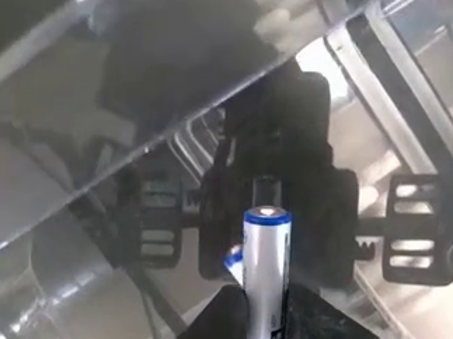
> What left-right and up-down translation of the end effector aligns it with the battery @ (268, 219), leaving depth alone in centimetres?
0.1 cm to the right and 2.3 cm up
